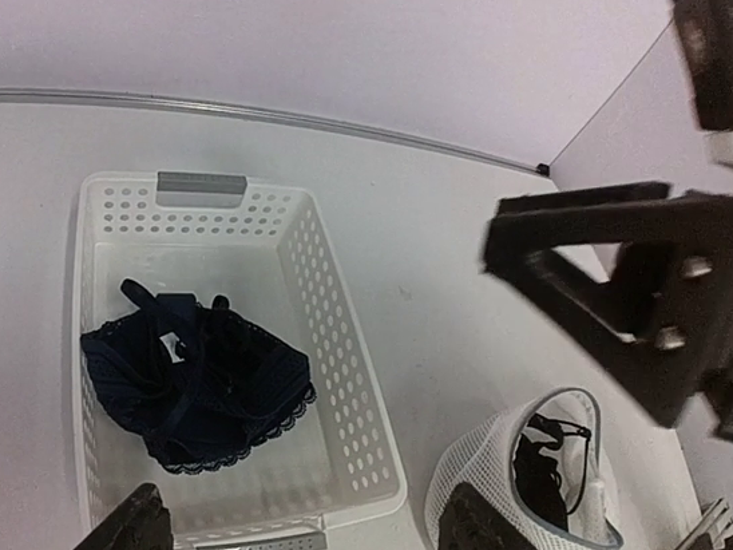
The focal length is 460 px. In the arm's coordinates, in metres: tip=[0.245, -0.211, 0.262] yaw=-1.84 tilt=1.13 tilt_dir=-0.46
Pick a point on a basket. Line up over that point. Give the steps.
Basket: at (207, 236)
Spot straight below the gripper: (193, 543)
Offset right in the picture ≈ -0.012 m (as if seen from straight overhead; perspective puts the point's pixel right of the landing spot)
Offset up in the picture ≈ 0.280 m
Picture right, in the arm's axes = (cos(yaw), sin(yaw)) = (cos(-1.84), sin(-1.84)) = (-0.266, -0.964)
Picture up, in the arm's axes = (-sin(yaw), cos(yaw)) = (0.964, -0.266)
Move = offset right * picture right + offset up * picture up = -0.012 * (-0.266, -0.964) + 0.280 * (0.964, -0.266) = (0.273, -0.063) m
Target = tip + move = (0.245, -0.211) + (0.273, -0.063) = (0.518, -0.274) m
Length of the move = sqrt(0.273^2 + (-0.063)^2) = 0.280 m
Lined up already (within 0.02 m)? 0.280 >= 0.02, so no
